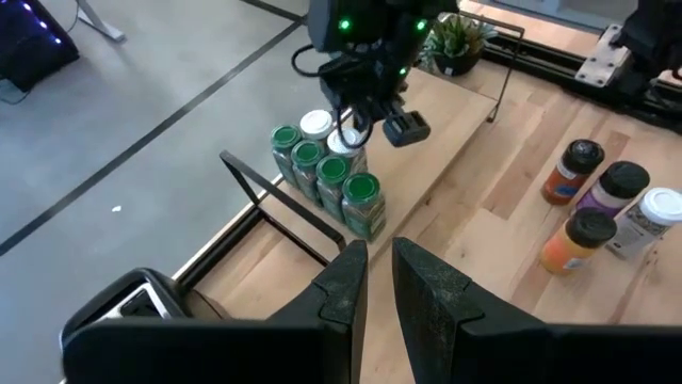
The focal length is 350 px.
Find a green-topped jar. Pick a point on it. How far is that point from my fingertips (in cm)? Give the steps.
Where the fingertips would meet: at (375, 255), depth: about 11.0 cm
Green-topped jar: at (363, 204), depth: about 39.9 cm
Ahead = object depth - fingertip depth = 39.9 - 11.0 = 28.9 cm
Right of the fingertips: about 1.4 cm
Down from the fingertips: about -0.8 cm
Total distance = sqrt(ahead^2 + right^2 + down^2) = sqrt(28.9^2 + 1.4^2 + (-0.8)^2) = 28.9 cm
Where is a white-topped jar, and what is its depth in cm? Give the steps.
Position in the image: (652, 217)
Edge pixels: (632, 206), (657, 238)
Size in pixels = sqrt((657 - 632)^2 + (238 - 206)^2) = 41 px
Real size: about 4.7 cm
Distance from the camera = focal length * real size / size in pixels = 350 * 4.7 / 41 = 40.1 cm
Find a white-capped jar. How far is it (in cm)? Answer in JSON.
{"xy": [315, 124], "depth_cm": 47.1}
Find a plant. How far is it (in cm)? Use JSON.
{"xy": [458, 36], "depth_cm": 63.5}
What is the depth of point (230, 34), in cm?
228.9
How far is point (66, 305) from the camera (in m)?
1.395
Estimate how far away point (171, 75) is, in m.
2.133
